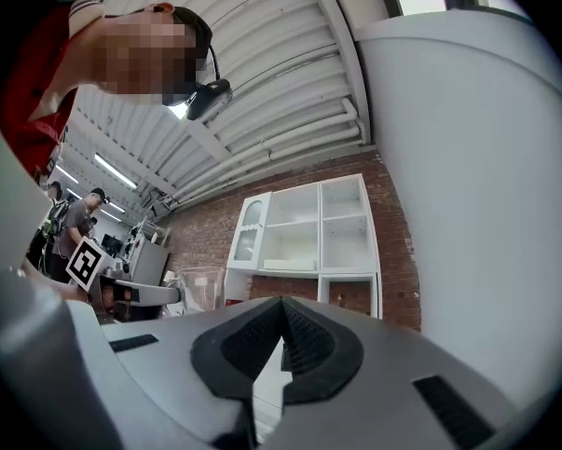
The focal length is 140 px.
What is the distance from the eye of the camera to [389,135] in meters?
0.871

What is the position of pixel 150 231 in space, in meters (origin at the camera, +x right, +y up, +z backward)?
(-2.659, -0.131, -2.270)

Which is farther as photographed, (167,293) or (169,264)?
(169,264)

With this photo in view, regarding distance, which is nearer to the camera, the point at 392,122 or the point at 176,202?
the point at 392,122

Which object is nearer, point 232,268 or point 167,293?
point 167,293

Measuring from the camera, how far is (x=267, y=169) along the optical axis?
1.768m

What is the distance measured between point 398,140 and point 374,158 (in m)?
0.549

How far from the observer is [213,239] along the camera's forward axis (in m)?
1.864

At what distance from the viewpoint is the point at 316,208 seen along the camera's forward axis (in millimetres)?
1177

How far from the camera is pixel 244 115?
4.900ft

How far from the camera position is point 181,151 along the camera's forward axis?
6.646 ft

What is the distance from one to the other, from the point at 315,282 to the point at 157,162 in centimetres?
357.7

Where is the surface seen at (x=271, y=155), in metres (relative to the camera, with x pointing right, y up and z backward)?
(-0.110, 0.822, -1.554)

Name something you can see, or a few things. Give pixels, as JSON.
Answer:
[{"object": "cup", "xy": [203, 286]}]

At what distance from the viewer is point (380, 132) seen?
103.8cm

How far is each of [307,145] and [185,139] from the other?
6.364 feet

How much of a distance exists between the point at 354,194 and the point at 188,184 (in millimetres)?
2571

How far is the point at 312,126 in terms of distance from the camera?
1200 millimetres
